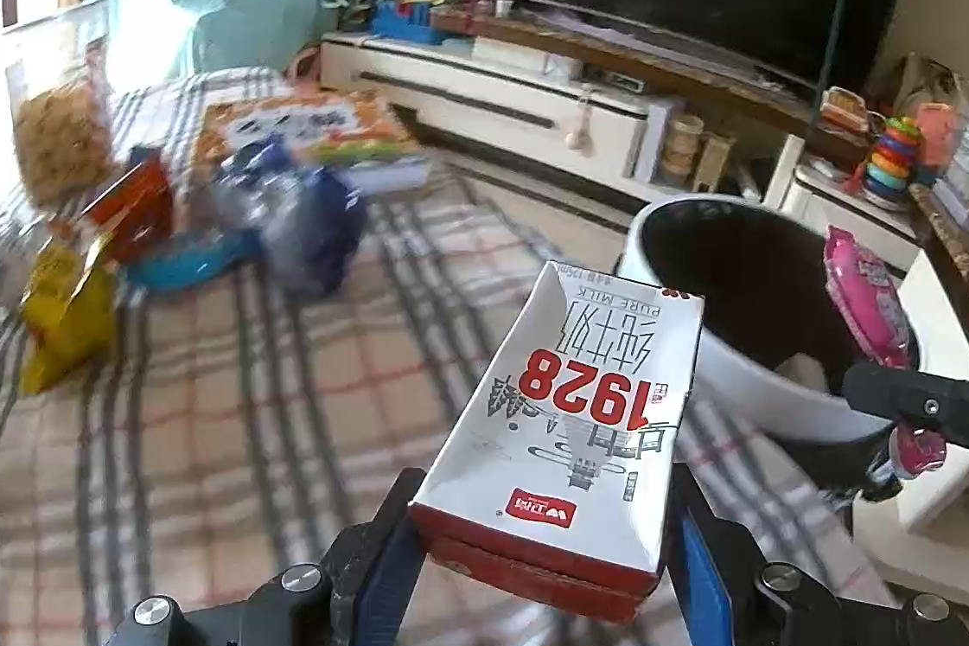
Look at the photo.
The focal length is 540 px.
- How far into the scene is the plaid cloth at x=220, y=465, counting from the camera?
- Depth: 0.17 meters.
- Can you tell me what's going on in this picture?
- A gripper is holding a small printed box above a checked cloth in a living room, with snack packets and a bin nearby.
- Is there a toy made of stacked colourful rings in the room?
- Yes, on the right.
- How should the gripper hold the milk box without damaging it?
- Grip it gently by its two sides, since squeezing too hard could crush it or make any leftover milk leak.
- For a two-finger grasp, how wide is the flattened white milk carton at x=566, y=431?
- I'd estimate 0.05 meters.
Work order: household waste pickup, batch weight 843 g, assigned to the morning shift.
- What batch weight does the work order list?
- The work order lists a batch weight of 843 g.
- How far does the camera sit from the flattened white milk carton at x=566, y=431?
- Close to 0.11 meters.
